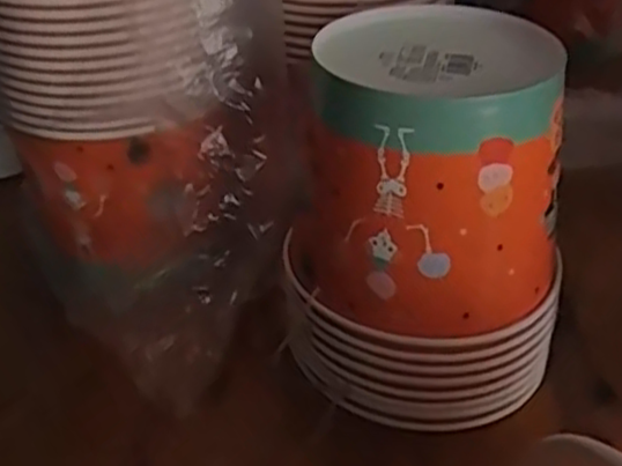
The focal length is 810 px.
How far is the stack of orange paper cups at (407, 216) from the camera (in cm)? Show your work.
Edges: (425, 4), (420, 431)
Actual size ≈ 24.4 cm
Apparent size = sqrt((425 - 420)^2 + (431 - 4)^2) = 427 px
Distance = focal length * actual size / apparent size = 810 * 24.4 / 427 = 46.3 cm
